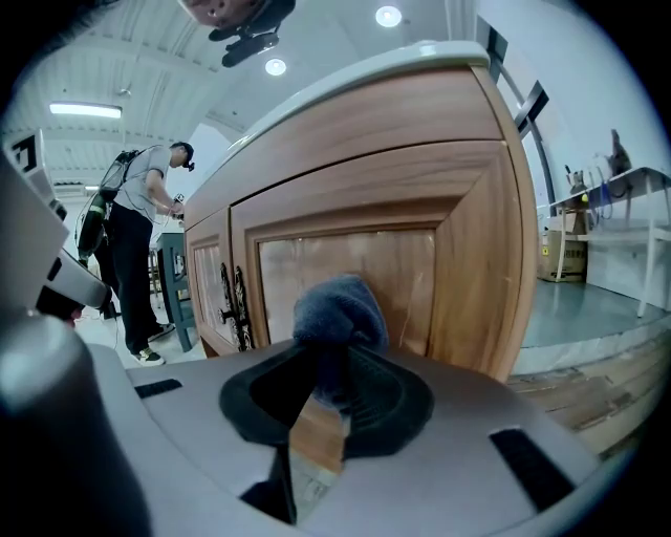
<question>How much distance separates the camera from the surface at (341, 293)? No need to be exact. Reply in plain English.</question>
<answer>About 11 cm.</answer>
<question>The surface at (423, 137) vs the surface at (262, 269): is the first one nearer the camera?</question>
<answer>yes</answer>
<question>does the camera sit more than 20 cm from the bunched blue cloth
It may not be in the frame, in which case answer "not visible".</question>
<answer>no</answer>
